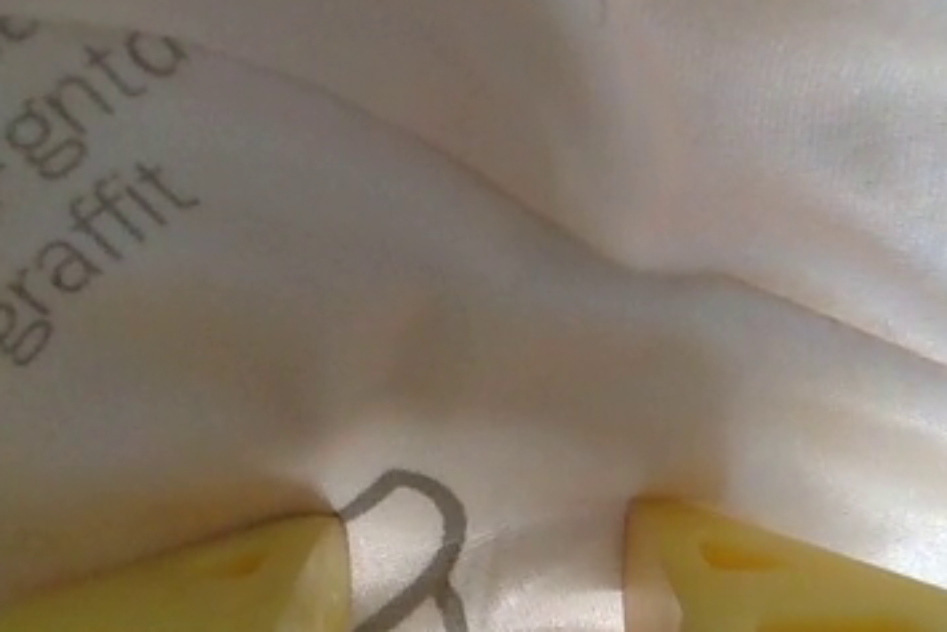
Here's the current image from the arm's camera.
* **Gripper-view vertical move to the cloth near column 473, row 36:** Up.
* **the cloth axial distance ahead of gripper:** 6 millimetres.
